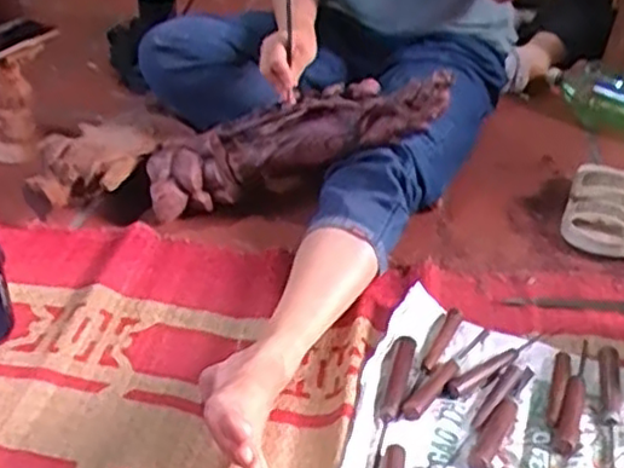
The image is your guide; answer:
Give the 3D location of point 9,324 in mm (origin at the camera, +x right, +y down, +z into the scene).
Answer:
(-340, 102, 873)

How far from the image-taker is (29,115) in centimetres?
109.0

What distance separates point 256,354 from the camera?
0.770 meters

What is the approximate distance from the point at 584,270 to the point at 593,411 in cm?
26.1

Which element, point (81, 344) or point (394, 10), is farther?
point (394, 10)

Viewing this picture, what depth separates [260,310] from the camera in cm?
91.6

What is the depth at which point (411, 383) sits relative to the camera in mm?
830

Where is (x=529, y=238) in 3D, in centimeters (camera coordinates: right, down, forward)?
(30.7, 0.7, 108.7)

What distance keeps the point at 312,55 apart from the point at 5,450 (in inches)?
23.63

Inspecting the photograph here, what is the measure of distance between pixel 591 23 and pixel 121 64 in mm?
980

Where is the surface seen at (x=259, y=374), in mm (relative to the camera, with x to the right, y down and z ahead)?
(-51, 136, 749)

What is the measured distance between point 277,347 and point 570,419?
0.315m

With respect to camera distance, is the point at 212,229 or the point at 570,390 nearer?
the point at 570,390

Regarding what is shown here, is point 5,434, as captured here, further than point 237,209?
No

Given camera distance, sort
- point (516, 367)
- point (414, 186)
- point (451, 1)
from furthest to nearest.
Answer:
1. point (451, 1)
2. point (414, 186)
3. point (516, 367)

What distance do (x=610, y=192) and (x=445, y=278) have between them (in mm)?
276

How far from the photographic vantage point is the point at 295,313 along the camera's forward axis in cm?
85.1

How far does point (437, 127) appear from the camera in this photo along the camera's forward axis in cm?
103.5

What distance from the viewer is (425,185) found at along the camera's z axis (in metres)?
1.028

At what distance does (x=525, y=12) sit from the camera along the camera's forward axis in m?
1.600

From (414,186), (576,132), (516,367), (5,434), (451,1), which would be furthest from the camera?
(576,132)

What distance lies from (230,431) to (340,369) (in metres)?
0.227

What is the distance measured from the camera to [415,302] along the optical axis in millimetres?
907
